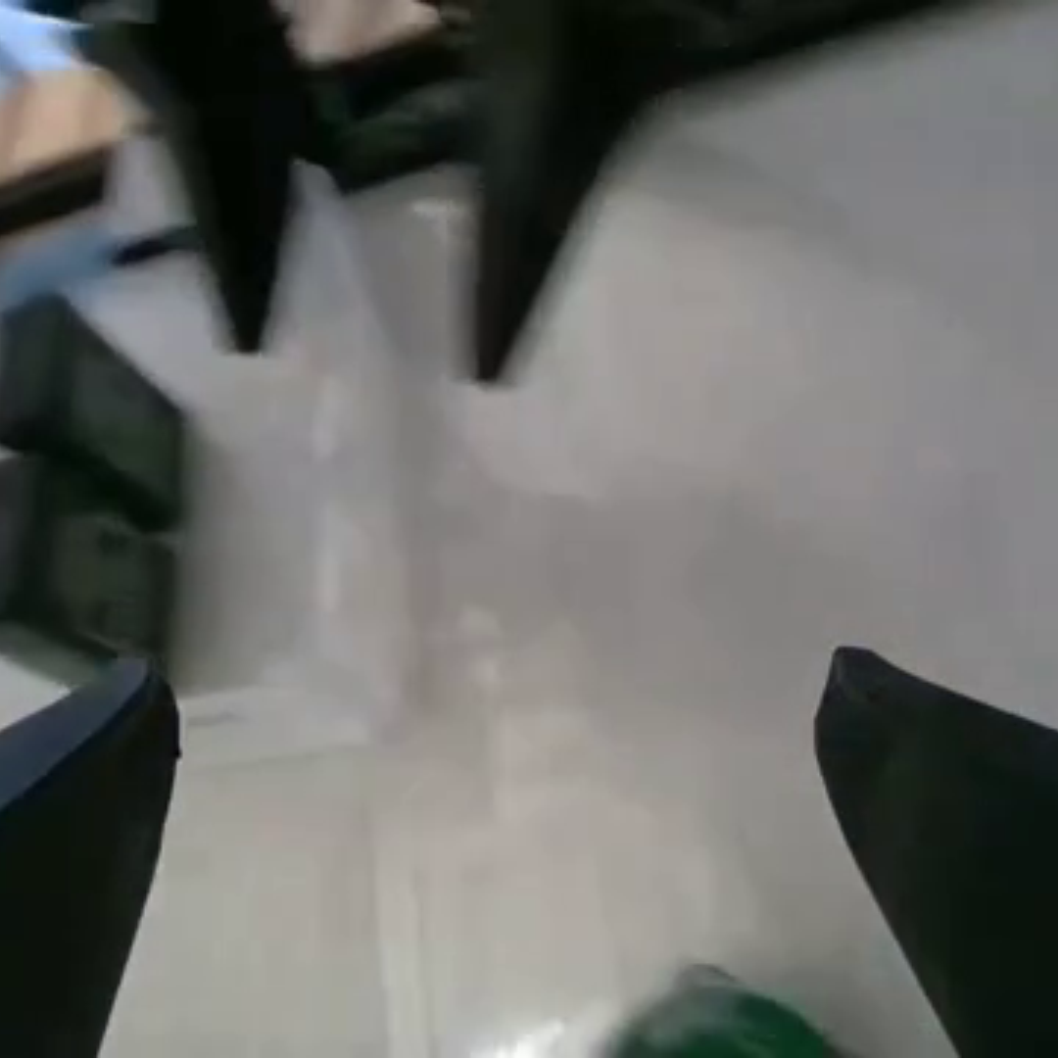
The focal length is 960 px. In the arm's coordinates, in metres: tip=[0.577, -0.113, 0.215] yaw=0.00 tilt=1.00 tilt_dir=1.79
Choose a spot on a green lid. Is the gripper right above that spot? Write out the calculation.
Green lid: at (724, 1012)
Going straight down, the gripper lands at: (672, 985)
Offset right in the image ~ 0.013 m
Offset up in the image ~ -0.012 m
Image right, in the arm's axes = (cos(yaw), sin(yaw)) = (cos(0.00), sin(0.00)) = (1.000, 0.000)
Image up, in the arm's axes = (-sin(yaw), cos(yaw)) = (0.000, 1.000)
Move = offset right * image right + offset up * image up = 0.013 * (1.000, 0.000) + (-0.012) * (0.000, 1.000) = (0.013, -0.012) m
Target = tip + move = (0.577, -0.113) + (0.013, -0.012) = (0.590, -0.125) m
Distance to move = sqrt(0.013**2 + (-0.012)**2) = 0.018 m
Lined up (within 0.02 m)? 0.018 < 0.02, so yes
